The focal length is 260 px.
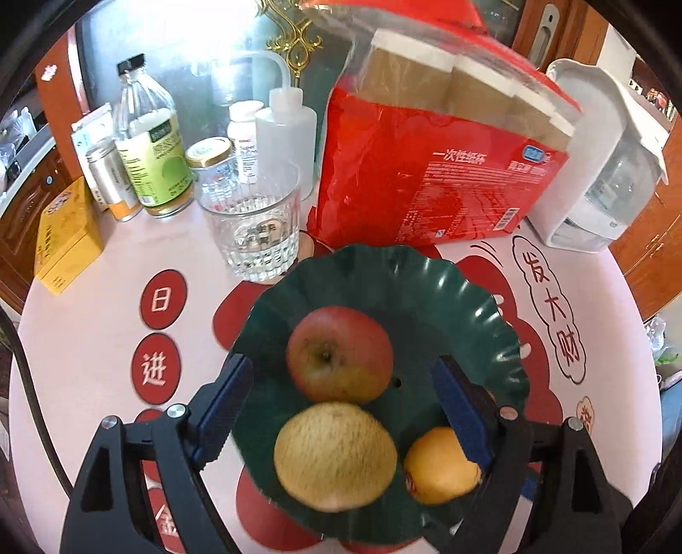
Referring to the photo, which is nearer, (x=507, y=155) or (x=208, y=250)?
(x=507, y=155)

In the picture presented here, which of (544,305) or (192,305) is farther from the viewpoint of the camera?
(544,305)

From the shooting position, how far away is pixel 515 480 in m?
0.042

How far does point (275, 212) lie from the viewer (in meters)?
0.167

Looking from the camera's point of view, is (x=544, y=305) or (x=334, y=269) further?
(x=544, y=305)

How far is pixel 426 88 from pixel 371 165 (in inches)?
2.56

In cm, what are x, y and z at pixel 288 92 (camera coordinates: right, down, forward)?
(-4.6, -17.8, 18.6)

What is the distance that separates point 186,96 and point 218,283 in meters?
0.250

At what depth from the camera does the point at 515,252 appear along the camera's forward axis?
291 mm

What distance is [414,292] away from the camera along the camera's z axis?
0.224m

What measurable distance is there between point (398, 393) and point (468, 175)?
17.9 cm

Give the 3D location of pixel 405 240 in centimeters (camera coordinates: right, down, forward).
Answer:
(6.2, -4.6, 24.0)

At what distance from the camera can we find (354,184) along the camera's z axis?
0.176 metres

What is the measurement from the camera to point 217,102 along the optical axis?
0.235 metres

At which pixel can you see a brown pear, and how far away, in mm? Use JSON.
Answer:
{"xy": [335, 456], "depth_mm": 99}

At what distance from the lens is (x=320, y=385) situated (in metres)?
0.137

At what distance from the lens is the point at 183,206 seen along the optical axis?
0.258m

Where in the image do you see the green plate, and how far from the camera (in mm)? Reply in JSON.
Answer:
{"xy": [481, 307], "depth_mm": 212}

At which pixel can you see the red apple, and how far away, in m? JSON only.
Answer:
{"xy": [339, 353], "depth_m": 0.139}

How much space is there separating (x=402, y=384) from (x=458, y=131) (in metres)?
0.186

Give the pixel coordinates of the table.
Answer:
(85,341)
